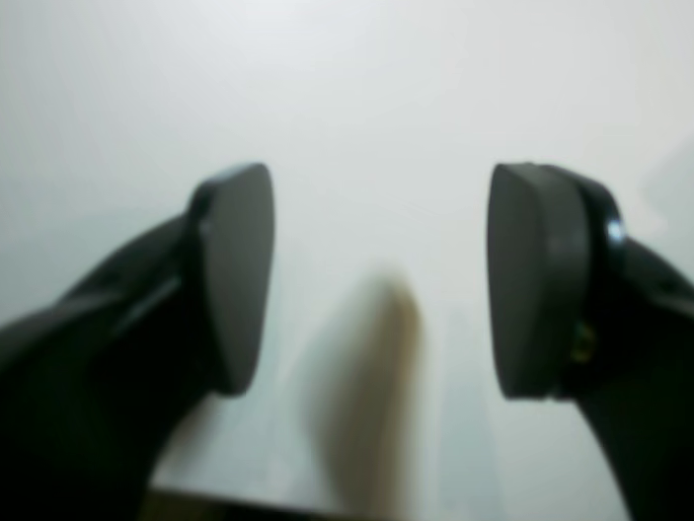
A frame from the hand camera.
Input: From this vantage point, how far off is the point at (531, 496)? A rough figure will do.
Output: 7 inches
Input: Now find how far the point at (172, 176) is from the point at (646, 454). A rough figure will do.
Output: 5 inches
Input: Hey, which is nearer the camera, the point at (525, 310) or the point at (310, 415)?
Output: the point at (525, 310)
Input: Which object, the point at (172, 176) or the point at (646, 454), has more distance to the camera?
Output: the point at (172, 176)
